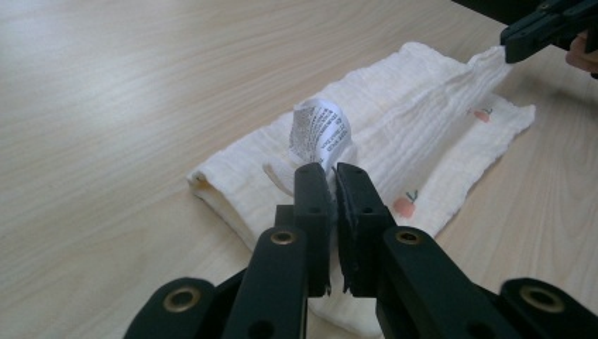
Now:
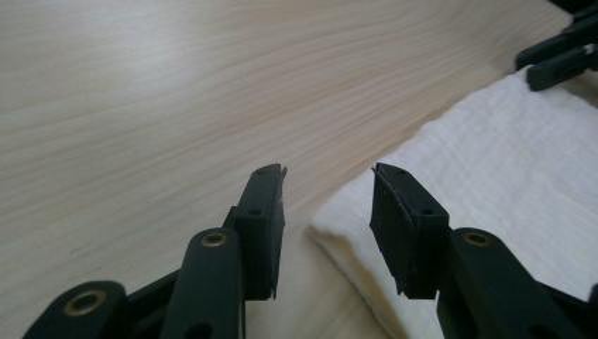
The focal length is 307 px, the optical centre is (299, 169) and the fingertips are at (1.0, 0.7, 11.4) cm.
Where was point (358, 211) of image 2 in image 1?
[233, 167]
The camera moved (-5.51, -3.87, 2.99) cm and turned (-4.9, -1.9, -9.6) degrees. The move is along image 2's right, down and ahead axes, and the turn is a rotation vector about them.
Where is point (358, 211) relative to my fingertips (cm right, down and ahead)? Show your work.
Same point in image 1: (233, 167)
Lens distortion: small
With the camera's turn undone = (233, 167) rotated by (4.9, 1.9, 9.6) degrees = (247, 131)
Shift in x = 247 - 358 = -111 px
Pixels from centre = 247 - 299 = -52 px
Depth = (focal length · move right - pixels from centre · move ahead) / shift = (307 · (-5.51) - (-52) · 2.99) / (-111) = (-1691.57 - (-155.48)) / (-111) = -1536.09 / (-111) = 13.8 cm
Right of the camera = (x - centre x) · depth / focal length = (358 - 299) · 13.8 / 307 = 2.7 cm
Down from the camera = (y - centre y) · depth / focal length = (211 - 169) · 13.8 / 307 = 1.9 cm
Offset = (right, down, depth) - fingertips = (2.7, 1.9, 13.8) - (1.0, 0.7, 11.4) = (1.7, 1.2, 2.4) cm
Between the fingers? no
